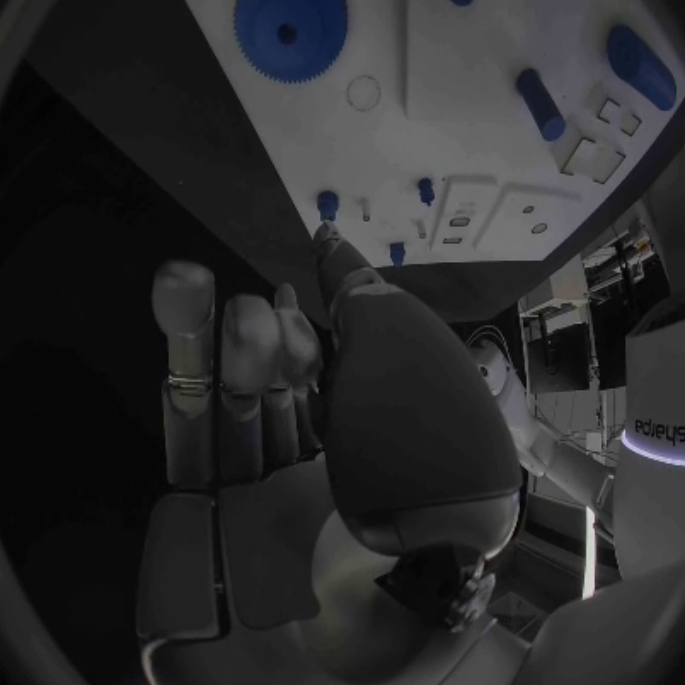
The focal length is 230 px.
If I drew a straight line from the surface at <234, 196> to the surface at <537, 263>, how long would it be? approx 0.486 metres
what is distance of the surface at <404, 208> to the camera Roughly 0.230 metres.
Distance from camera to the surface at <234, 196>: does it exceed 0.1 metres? yes
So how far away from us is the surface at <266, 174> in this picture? Roughly 0.188 metres from the viewpoint.
